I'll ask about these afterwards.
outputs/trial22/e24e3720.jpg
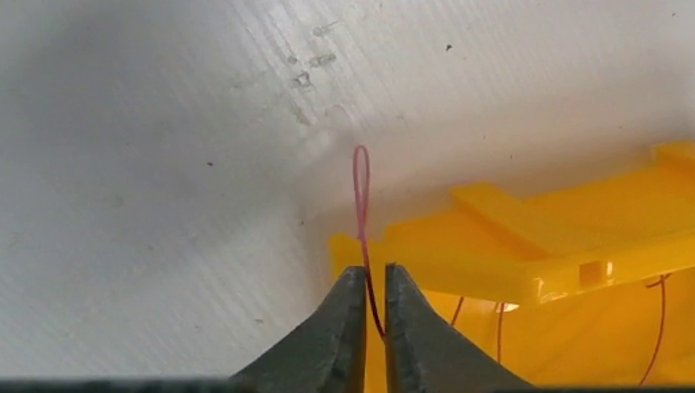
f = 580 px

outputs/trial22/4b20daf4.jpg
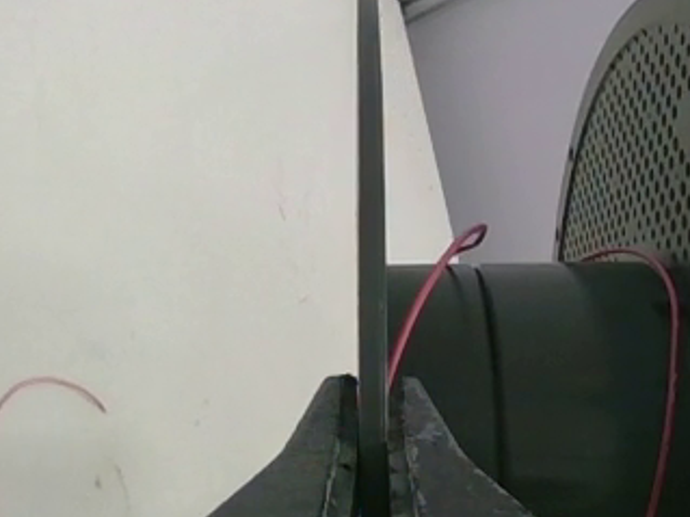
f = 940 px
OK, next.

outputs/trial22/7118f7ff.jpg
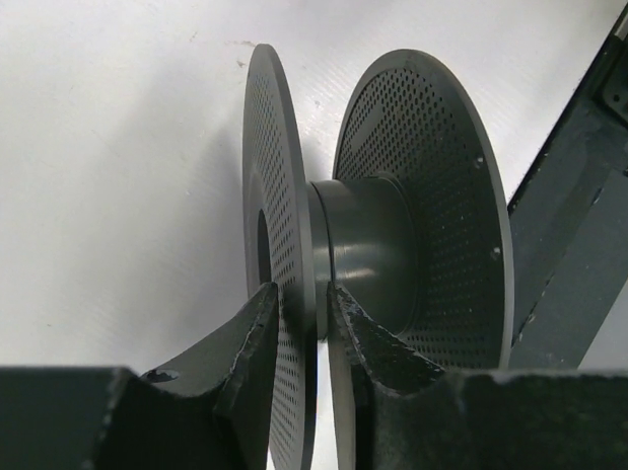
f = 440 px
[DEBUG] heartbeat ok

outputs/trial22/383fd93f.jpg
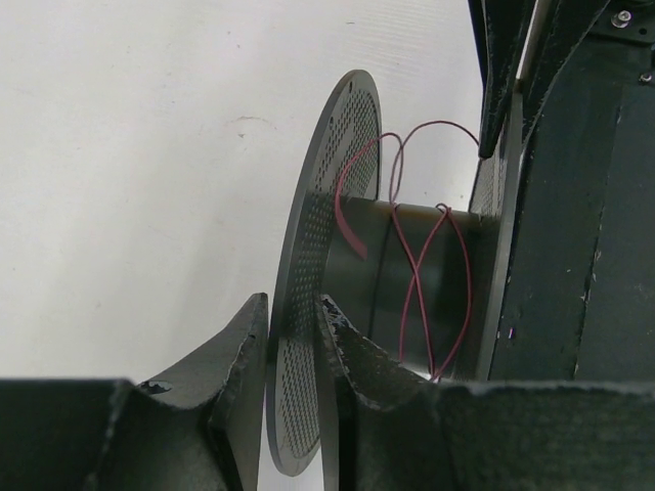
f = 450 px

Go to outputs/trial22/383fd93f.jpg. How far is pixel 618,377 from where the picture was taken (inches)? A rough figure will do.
13
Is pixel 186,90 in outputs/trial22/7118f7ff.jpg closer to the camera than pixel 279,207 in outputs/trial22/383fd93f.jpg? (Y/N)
Y
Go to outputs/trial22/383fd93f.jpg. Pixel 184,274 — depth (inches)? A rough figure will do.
14
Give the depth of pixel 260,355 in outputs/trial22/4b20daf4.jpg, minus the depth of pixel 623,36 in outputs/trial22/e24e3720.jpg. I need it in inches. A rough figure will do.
17
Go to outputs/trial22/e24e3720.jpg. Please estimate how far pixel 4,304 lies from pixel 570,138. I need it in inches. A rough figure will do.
8
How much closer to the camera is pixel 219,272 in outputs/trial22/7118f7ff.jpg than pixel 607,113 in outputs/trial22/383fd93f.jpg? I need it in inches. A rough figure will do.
3
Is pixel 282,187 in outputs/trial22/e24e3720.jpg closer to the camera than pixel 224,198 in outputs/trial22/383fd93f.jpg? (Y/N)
Y
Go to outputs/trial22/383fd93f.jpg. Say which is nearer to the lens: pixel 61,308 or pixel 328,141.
pixel 328,141
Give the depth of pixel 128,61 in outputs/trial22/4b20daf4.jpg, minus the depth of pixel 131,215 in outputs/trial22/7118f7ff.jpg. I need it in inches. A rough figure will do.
13
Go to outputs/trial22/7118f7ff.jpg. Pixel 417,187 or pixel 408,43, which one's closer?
pixel 417,187
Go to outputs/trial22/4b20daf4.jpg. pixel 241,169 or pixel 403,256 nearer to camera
pixel 241,169
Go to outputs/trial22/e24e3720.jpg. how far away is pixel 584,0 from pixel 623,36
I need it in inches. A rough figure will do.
1
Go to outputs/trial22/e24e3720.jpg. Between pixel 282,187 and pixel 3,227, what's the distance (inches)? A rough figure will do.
3
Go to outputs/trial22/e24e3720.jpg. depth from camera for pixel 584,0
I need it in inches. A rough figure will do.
9
